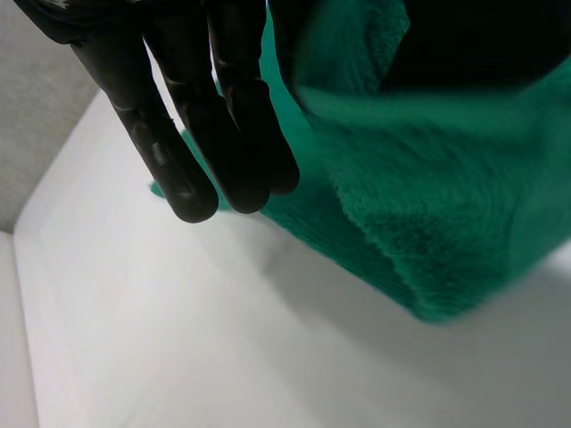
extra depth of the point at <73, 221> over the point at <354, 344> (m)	0.277
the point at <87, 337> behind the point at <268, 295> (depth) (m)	0.107
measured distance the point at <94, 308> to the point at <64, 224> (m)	0.191
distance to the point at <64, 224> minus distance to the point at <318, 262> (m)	0.263
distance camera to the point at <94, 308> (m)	0.341
